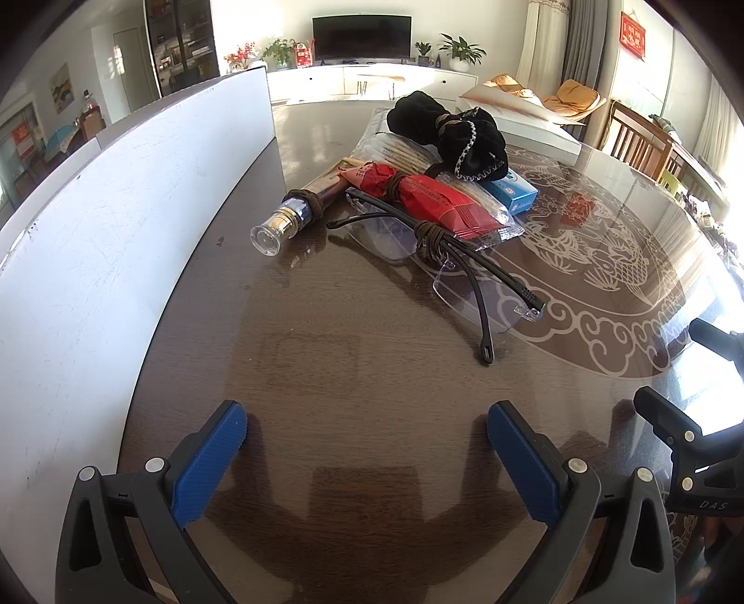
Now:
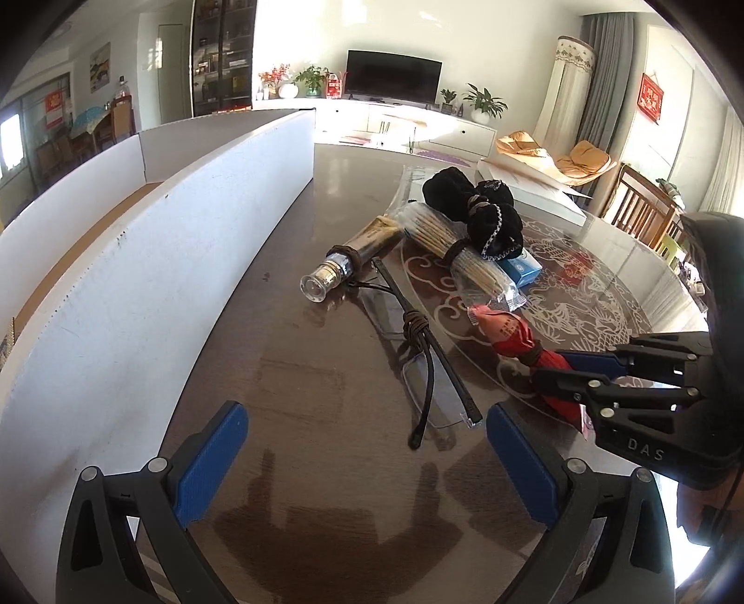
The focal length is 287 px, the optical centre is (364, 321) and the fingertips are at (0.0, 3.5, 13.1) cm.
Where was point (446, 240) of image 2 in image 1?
[418, 167]
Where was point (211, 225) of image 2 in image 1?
[140, 197]
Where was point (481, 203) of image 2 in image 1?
[452, 121]
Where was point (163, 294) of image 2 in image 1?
[91, 279]
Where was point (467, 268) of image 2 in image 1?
[446, 193]
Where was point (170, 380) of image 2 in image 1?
[118, 371]
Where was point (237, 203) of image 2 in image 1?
[173, 170]
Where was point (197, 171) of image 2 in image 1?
[113, 145]
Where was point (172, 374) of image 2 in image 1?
[119, 364]
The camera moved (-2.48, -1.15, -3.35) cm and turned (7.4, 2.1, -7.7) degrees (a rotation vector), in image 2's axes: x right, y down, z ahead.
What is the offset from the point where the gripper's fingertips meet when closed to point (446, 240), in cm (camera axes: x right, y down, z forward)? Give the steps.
In image 1: (418, 167)
Lens distortion: too large to triangulate
Depth by eye ≈ 22.8 cm
Right of the camera ≈ 6.9 cm
Down from the camera ≈ -6.8 cm
Offset = (right, down, depth) - fingertips = (6.9, -6.8, 22.8) - (0.0, 3.5, 13.1) = (6.9, -10.3, 9.7) cm
Between the fingers? no
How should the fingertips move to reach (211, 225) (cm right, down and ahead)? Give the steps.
In image 1: (140, 197)
Lens distortion: too large to triangulate
Depth by eye ≈ 14.7 cm
Right of the camera ≈ -9.2 cm
Down from the camera ≈ -5.7 cm
Offset = (right, down, depth) - fingertips = (-9.2, -5.7, 14.7) - (0.0, 3.5, 13.1) = (-9.2, -9.2, 1.6) cm
Between the fingers? no
